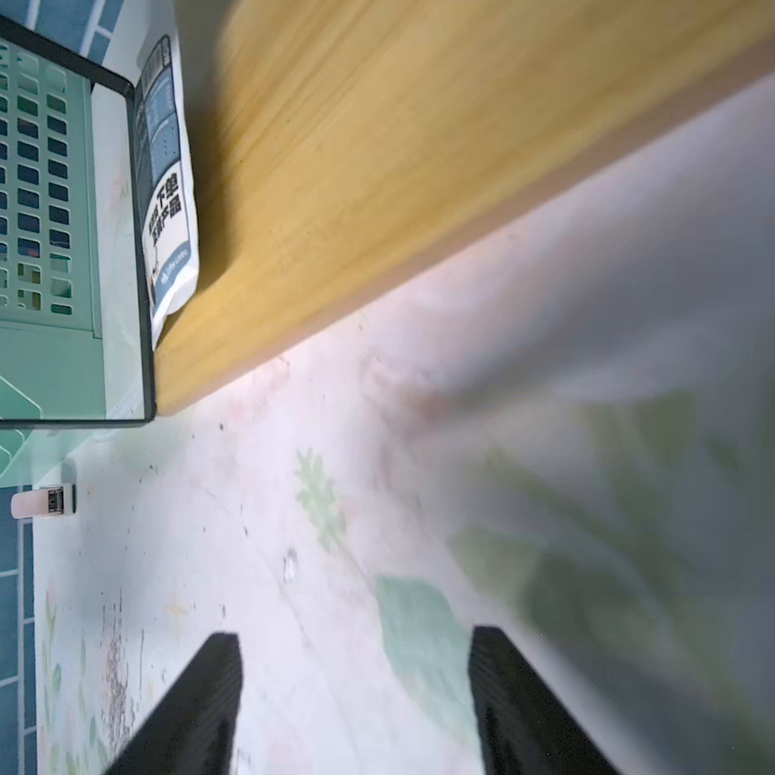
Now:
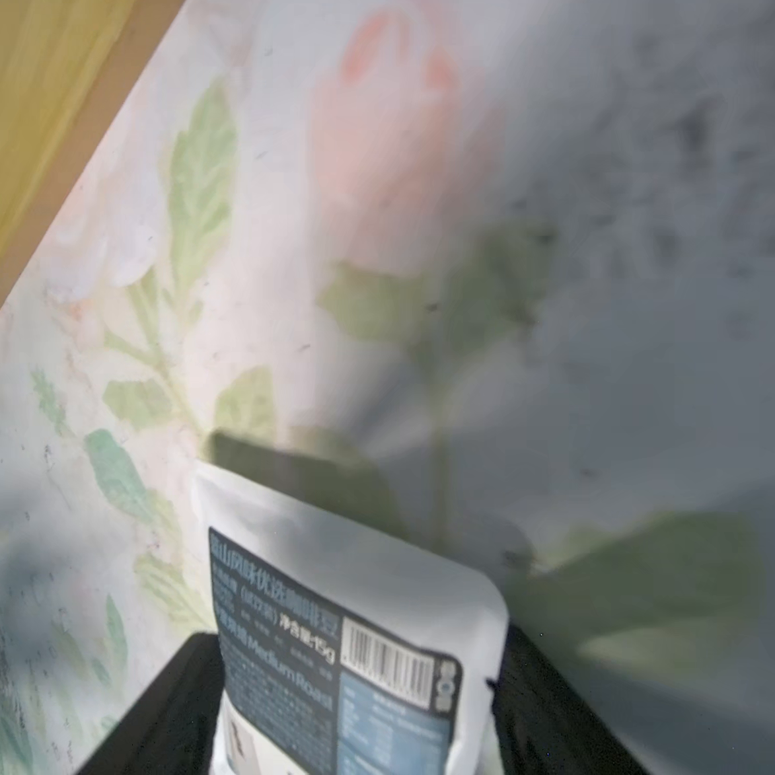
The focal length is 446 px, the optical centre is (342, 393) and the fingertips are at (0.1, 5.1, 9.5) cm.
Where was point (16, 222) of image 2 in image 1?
[380, 268]
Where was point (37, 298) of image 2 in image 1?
[346, 366]
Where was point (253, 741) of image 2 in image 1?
out of view
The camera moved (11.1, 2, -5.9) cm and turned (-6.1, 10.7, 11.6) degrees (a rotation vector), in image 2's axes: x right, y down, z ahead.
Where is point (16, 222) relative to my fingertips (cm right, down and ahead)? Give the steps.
Same point in image 1: (380, 268)
Lens distortion: small
Corrected for the turn = (380, 268) rotated by (6.1, -10.7, -11.6) degrees = (265, 217)
Parallax in x = 265 − 16 = 249 px
Pixels from centre = 265 − 342 = -77 px
Depth = (focal length × move right − pixels from centre × move ahead) ÷ parallax = (446 × 11.1 − (-77) × (-5.9)) ÷ 249 = (4950.6 − 454.3) ÷ 249 = 4496.3 ÷ 249 = 18.1 cm
Right of the camera ≈ -13.3 cm
Down from the camera ≈ -6.5 cm
From the fingertips = (right, down, depth) − fingertips = (-13.3, -6.5, 18.1) − (0.1, 5.1, 9.5) = (-13.4, -11.6, 8.6) cm
Would closing now pinch that exact spot? no
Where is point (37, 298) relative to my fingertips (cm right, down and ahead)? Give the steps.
Same point in image 1: (346, 366)
Lens distortion: small
Corrected for the turn = (346, 366) rotated by (6.1, -10.7, -11.6) degrees = (251, 325)
Parallax in x = 251 − 37 = 214 px
Pixels from centre = 251 − 342 = -91 px
Depth = (focal length × move right − pixels from centre × move ahead) ÷ parallax = (446 × 11.1 − (-91) × (-5.9)) ÷ 214 = (4950.6 − 536.9) ÷ 214 = 4413.7 ÷ 214 = 20.6 cm
Right of the camera ≈ -14.2 cm
Down from the camera ≈ -4.1 cm
From the fingertips = (right, down, depth) − fingertips = (-14.2, -4.1, 20.6) − (0.1, 5.1, 9.5) = (-14.3, -9.2, 11.1) cm
Would closing now pinch that exact spot? no
